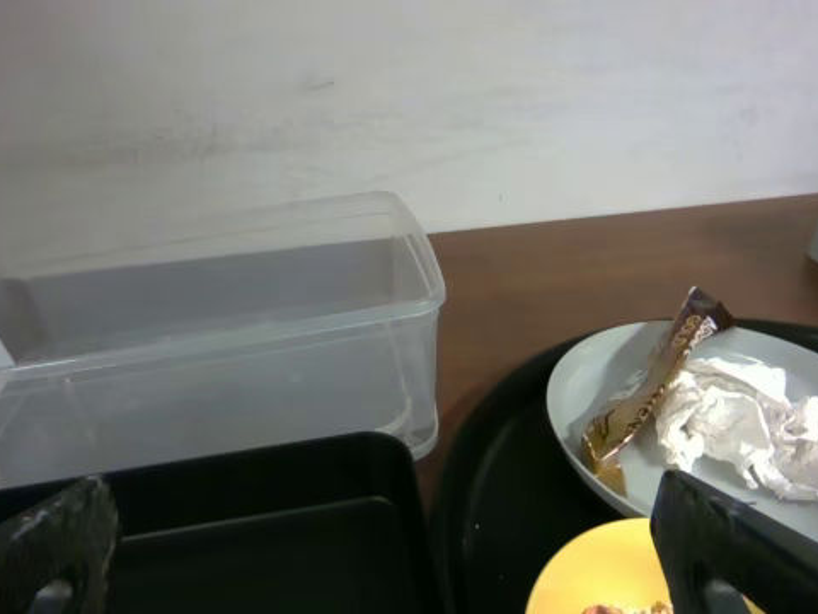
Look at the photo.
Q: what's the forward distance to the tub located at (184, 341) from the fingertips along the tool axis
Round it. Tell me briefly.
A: Roughly 0.17 m.
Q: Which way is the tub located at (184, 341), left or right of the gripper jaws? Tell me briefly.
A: Easy: left.
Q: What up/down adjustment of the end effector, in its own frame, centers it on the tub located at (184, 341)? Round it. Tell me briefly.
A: Go 0.07 m down.
